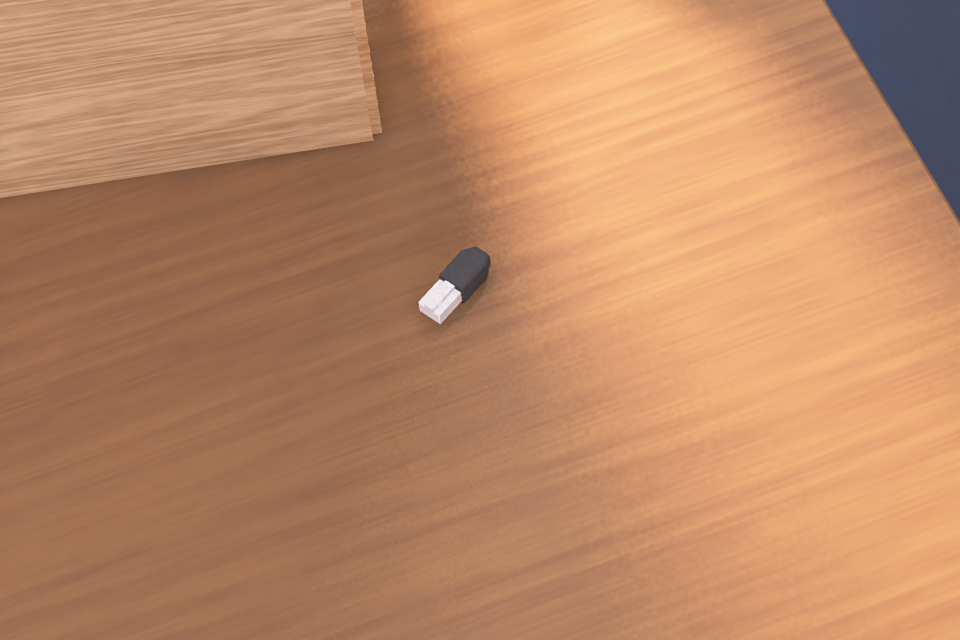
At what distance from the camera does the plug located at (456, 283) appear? Estimated at 930 mm.
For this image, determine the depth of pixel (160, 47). Maybe 911 mm.
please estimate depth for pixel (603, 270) Maybe 946 mm.
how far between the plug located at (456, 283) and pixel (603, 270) It's about 66 mm.
